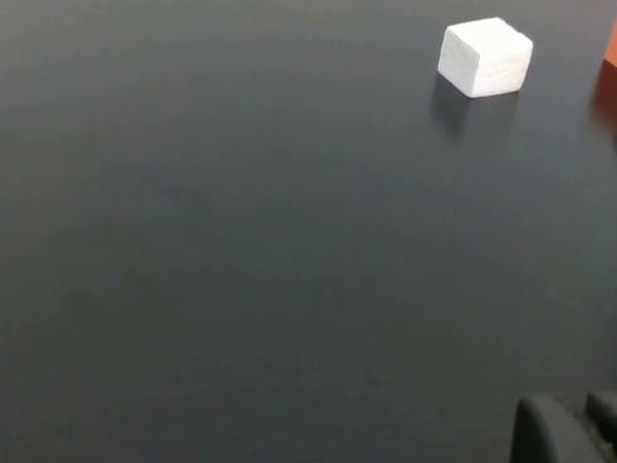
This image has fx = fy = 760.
far object pixel (398, 259) vs pixel (260, 11) - Pixel (260, 11).
far object pixel (358, 310) vs pixel (363, 53) - Pixel (363, 53).
far object pixel (291, 118) vs pixel (67, 284) - Pixel (291, 118).
lens-to-pixel (500, 350) distance - 27.3 centimeters.
distance between pixel (291, 118) and pixel (363, 53) - 9.5 centimeters.
